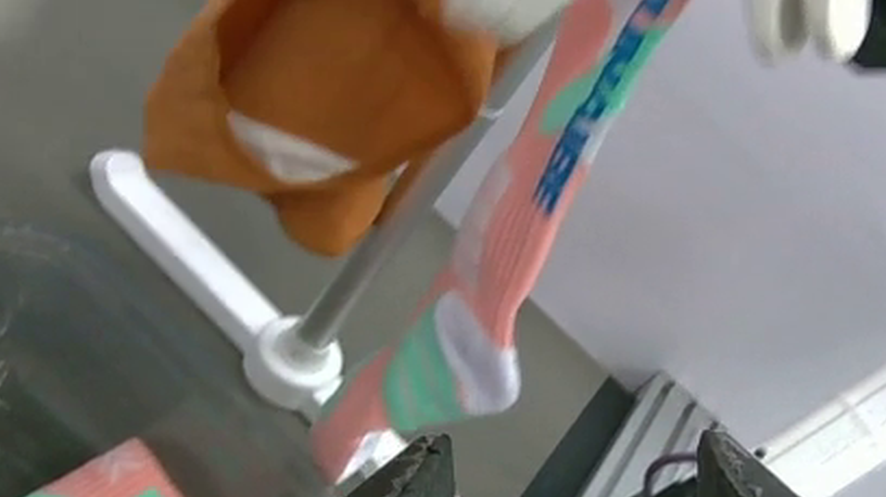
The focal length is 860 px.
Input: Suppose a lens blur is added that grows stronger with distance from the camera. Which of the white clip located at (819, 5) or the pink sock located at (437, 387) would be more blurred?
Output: The pink sock.
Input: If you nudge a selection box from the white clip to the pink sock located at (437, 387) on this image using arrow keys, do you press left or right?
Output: Left.
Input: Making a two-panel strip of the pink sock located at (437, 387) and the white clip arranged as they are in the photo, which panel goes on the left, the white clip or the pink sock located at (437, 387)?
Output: The pink sock.
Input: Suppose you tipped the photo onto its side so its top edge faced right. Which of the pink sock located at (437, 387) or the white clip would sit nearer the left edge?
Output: The pink sock.
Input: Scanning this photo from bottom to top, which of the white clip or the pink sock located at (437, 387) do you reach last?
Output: The white clip.
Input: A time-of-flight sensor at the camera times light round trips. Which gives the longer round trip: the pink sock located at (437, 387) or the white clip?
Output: The pink sock.
